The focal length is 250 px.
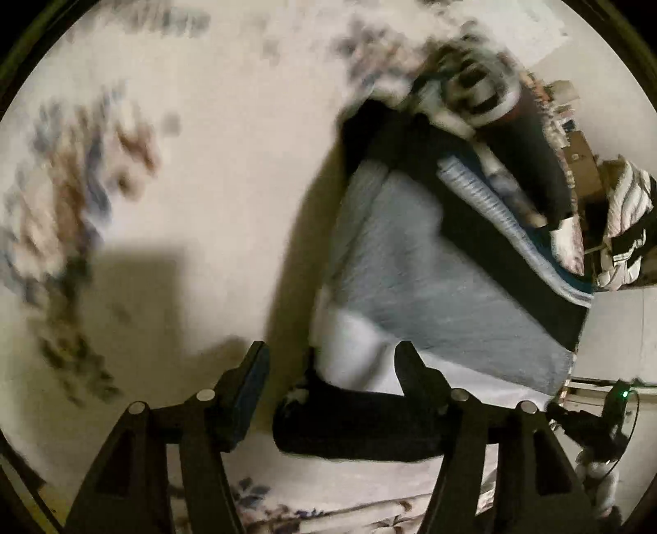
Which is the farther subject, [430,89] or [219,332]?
[430,89]

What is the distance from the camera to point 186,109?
0.126 meters

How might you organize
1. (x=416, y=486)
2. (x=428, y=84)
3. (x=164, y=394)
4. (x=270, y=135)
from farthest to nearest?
(x=428, y=84) → (x=416, y=486) → (x=270, y=135) → (x=164, y=394)

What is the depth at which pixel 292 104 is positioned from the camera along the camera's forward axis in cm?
15.4

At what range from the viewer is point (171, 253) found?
4.85 inches

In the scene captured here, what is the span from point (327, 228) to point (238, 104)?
0.375 ft

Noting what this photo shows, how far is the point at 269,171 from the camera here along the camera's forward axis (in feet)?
0.479

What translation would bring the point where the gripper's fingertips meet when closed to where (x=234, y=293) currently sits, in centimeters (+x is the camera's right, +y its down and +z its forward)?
(-5.4, -2.6, 0.5)

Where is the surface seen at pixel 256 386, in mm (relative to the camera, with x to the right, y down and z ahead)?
(-31, 45, 96)

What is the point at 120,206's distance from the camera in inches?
4.35

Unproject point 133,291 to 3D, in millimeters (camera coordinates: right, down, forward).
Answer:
(-113, 7, 113)

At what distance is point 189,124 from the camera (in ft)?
0.417

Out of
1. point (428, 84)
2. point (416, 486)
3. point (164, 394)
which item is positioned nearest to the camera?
point (164, 394)

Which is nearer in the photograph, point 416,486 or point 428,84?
point 416,486

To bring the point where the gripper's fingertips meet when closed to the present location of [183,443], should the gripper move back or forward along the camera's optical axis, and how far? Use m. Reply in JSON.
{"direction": "back", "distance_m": 0.081}

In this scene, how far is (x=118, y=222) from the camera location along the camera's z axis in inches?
4.33

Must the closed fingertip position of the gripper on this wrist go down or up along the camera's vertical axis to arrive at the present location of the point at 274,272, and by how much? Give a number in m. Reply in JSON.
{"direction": "up", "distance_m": 0.038}

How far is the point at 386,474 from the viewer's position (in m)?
0.164

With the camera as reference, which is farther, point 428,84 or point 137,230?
point 428,84

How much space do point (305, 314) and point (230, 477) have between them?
13.0cm

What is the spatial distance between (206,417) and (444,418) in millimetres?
77

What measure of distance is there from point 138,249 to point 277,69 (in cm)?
17.4

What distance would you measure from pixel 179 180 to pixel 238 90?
0.085 meters

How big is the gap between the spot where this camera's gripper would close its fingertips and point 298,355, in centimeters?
2.6

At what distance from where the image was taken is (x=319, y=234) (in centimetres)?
15.5

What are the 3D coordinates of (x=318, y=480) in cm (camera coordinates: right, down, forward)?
(-0.8, 15.2, 14.5)

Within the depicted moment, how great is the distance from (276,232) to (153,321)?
91 millimetres
